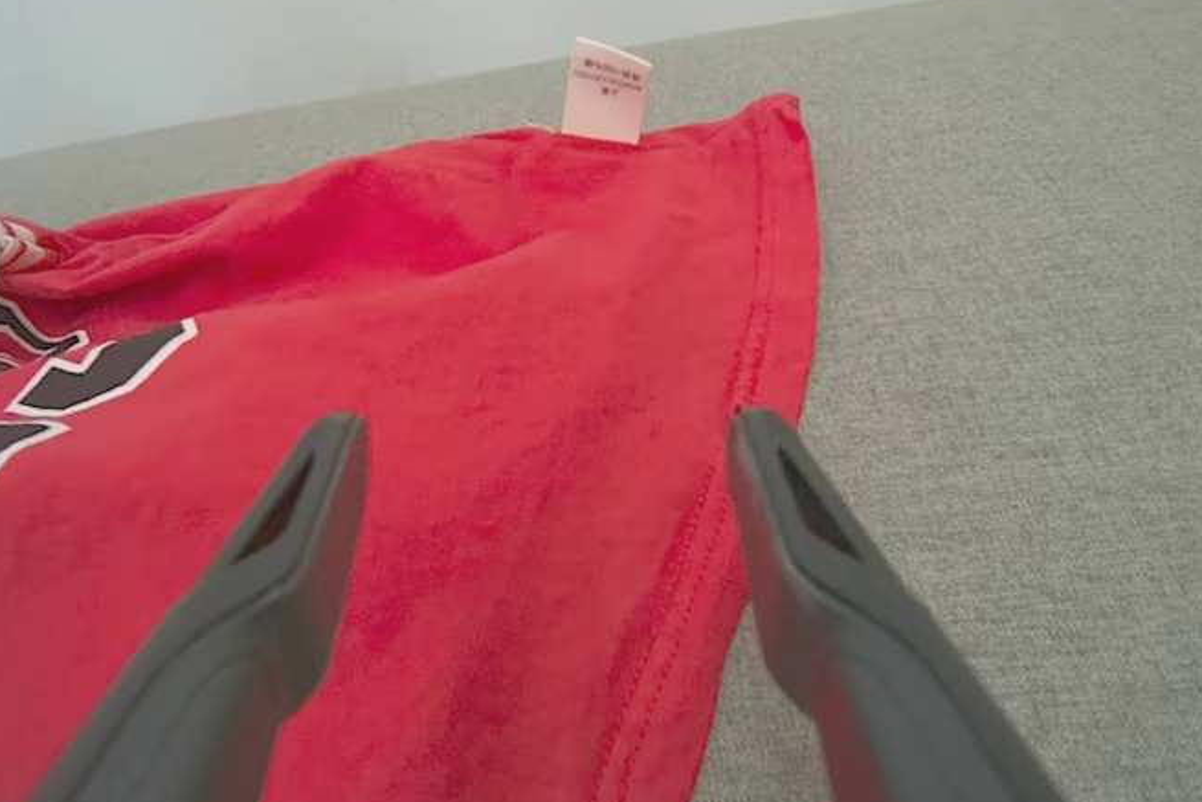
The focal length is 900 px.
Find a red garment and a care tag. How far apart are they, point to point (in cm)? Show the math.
Red garment: at (531, 292), depth ~ 22.6 cm
Care tag: at (604, 109), depth ~ 29.0 cm
Gap across the image ~ 6.6 cm
Depth gap = 29.0 - 22.6 = 6.4 cm
Total distance = sqrt(gap across the image**2 + depth gap**2) = sqrt(6.6**2 + 6.4**2) = 9.2 cm
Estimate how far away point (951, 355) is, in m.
0.221
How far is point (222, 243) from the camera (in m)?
0.274
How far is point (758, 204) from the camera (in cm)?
26.5
